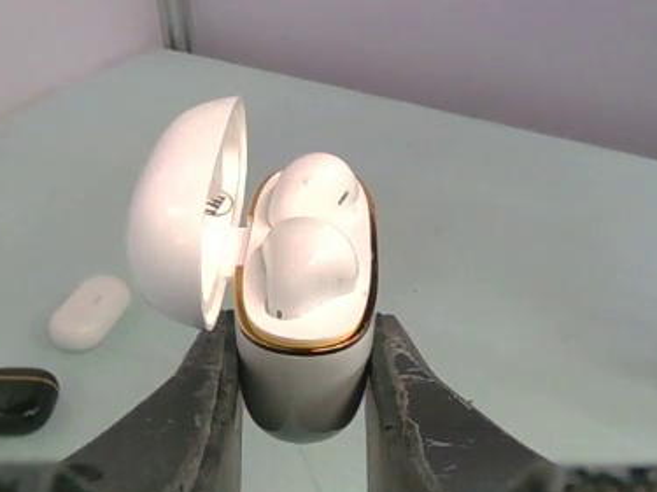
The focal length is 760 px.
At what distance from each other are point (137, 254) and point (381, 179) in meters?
0.574

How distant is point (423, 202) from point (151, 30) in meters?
0.502

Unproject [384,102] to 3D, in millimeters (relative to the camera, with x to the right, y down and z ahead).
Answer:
(61, -155, 812)

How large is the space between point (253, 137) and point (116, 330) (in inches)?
11.64

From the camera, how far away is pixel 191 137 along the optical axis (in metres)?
0.122

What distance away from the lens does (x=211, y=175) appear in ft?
0.381

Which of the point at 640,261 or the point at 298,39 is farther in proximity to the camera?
the point at 298,39

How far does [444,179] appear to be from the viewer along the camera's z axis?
673mm

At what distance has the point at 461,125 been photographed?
760 millimetres

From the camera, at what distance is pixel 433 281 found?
1.820 ft

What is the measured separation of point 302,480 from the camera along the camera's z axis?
0.411 metres

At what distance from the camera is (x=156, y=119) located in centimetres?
78.5

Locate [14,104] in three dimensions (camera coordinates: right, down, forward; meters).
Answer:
(-0.343, -0.156, 0.820)

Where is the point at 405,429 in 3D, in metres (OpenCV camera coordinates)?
(0.009, 0.022, 0.090)

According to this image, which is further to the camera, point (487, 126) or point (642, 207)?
point (487, 126)

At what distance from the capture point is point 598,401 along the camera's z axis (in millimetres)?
455

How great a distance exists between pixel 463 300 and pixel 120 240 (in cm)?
27.6

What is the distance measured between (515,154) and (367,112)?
6.61 inches

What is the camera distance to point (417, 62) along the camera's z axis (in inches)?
32.55

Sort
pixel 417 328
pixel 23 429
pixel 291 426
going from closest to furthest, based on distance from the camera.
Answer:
pixel 291 426, pixel 23 429, pixel 417 328

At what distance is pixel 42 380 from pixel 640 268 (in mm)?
423

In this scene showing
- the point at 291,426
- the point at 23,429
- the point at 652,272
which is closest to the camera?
the point at 291,426
